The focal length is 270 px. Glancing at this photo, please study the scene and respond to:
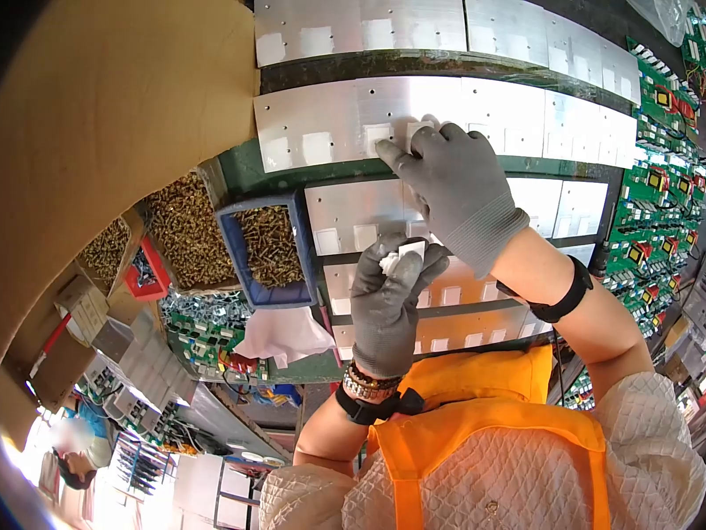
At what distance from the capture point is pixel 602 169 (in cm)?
26.3

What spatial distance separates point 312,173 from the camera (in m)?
0.30

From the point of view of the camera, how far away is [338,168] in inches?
11.53

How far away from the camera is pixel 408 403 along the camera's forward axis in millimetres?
299

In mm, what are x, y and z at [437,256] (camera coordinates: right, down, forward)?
(87, -9, 272)

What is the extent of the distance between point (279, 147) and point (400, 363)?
25.6 cm

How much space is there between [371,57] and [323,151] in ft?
0.39

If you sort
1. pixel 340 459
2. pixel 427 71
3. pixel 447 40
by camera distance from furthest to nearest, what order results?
pixel 340 459 → pixel 427 71 → pixel 447 40

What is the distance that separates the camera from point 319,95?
9.03 inches

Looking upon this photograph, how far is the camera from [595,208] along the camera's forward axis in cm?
27.1

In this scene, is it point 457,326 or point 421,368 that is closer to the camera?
point 457,326

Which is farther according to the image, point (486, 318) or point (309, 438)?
point (486, 318)

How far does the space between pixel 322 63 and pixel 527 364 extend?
536mm

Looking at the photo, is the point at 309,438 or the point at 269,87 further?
the point at 309,438

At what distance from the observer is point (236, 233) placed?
307 mm

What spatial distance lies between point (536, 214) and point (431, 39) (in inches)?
9.61

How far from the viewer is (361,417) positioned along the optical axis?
286mm

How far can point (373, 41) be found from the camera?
19.8 centimetres

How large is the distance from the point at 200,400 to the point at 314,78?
0.84 m

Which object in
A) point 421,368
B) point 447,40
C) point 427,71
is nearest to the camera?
point 447,40

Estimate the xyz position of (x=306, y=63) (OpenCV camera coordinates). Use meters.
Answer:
(-0.055, -0.213, 0.228)

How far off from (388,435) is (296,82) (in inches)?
14.97

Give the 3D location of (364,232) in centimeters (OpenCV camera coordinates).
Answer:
(1.3, -3.7, 31.0)
